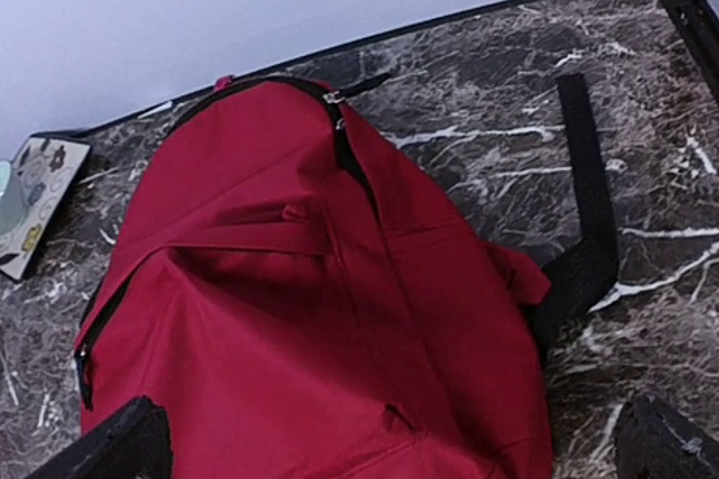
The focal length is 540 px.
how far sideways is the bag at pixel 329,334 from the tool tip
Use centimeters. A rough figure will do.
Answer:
left 3
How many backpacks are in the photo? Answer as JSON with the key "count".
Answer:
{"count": 1}
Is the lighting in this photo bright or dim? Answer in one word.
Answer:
Dim
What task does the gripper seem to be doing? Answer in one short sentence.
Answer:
It seems to be reaching toward a red backpack lying on a dark marbled surface.
